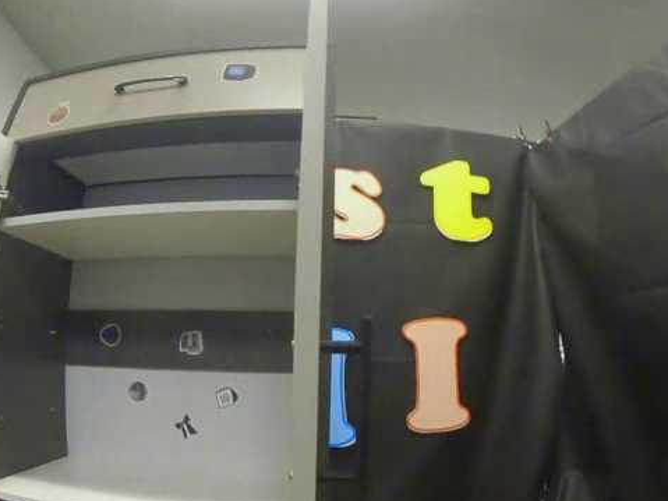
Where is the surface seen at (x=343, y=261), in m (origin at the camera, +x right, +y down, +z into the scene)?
(0.025, 0.031, 1.130)

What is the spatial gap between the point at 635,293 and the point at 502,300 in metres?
0.433

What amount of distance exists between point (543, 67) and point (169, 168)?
157.5 cm

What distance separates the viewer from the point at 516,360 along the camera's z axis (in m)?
1.027

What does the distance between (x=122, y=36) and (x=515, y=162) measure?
6.002 feet

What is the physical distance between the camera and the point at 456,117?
140.2 centimetres

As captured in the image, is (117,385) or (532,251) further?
(532,251)

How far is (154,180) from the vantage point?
83.6 cm

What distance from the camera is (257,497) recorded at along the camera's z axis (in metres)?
0.554

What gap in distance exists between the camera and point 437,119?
139.2 cm

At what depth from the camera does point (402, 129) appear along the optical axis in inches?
51.58

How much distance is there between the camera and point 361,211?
1189 millimetres

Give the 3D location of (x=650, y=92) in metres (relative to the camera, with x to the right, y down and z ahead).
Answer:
(0.644, -0.425, 0.712)

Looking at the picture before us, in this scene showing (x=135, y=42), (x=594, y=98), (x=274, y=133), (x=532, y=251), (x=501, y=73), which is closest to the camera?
(x=274, y=133)

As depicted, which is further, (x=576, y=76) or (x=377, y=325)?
(x=576, y=76)

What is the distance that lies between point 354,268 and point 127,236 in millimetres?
614

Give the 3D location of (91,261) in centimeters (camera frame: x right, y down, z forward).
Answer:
(-46.9, 0.3, 78.8)

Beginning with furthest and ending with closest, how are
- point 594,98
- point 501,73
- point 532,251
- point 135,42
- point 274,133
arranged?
1. point 135,42
2. point 501,73
3. point 532,251
4. point 594,98
5. point 274,133

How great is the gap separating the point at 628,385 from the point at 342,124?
1074mm

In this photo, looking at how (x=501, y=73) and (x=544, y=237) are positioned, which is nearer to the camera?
(x=544, y=237)

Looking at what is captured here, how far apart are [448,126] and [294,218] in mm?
967

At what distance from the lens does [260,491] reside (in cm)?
58.4

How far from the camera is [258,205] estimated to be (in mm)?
556
